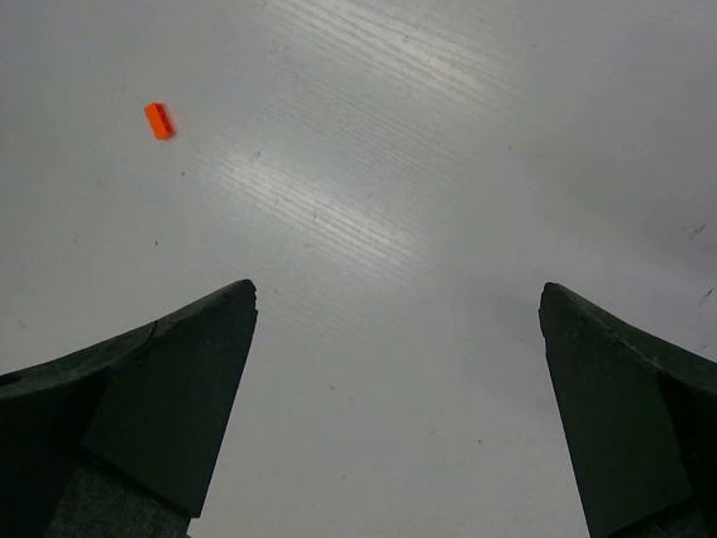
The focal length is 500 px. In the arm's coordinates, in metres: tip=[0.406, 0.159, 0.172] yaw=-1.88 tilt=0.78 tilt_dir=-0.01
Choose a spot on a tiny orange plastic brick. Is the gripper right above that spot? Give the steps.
Tiny orange plastic brick: at (157, 114)
Where the gripper would land: (481, 227)
Error right in the picture ≈ -0.226 m
Error up in the picture ≈ 0.072 m
Picture right, in the arm's axes = (cos(yaw), sin(yaw)) = (cos(-1.88), sin(-1.88)) = (-0.304, -0.953)
Picture up, in the arm's axes = (-sin(yaw), cos(yaw)) = (0.953, -0.304)
Move = error right × picture right + error up × picture up = -0.226 × (-0.304, -0.953) + 0.072 × (0.953, -0.304) = (0.137, 0.193) m
New position = tip + move = (0.406, 0.159) + (0.137, 0.193) = (0.543, 0.352) m
Distance to move = √(0.137² + 0.193²) = 0.237 m
Lined up (within 0.02 m)? 0.237 ≥ 0.02, so no
